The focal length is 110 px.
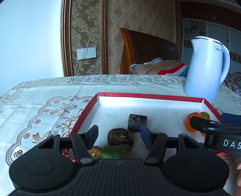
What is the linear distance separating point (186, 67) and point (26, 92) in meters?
1.94

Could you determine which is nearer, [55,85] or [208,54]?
[208,54]

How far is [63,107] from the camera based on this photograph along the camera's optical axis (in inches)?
11.42

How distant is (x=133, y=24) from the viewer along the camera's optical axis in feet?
3.74

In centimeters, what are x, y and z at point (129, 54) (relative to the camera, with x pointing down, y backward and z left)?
(-46.6, -108.0, -9.8)

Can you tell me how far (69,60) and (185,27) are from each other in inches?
140.87

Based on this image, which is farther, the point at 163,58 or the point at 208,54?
the point at 163,58

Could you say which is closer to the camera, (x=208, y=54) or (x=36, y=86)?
(x=208, y=54)

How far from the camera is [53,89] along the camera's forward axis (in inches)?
15.61

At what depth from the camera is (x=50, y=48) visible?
64.1 cm

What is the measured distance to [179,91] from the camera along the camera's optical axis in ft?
1.31

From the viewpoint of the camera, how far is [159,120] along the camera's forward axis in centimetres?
24.2

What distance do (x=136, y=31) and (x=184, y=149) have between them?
4.661 ft

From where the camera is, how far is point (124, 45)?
3.506 feet

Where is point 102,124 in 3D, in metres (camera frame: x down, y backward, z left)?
(0.050, -0.232, 0.036)

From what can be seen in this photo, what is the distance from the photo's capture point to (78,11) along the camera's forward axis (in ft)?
2.06

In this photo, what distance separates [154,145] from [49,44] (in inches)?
34.58
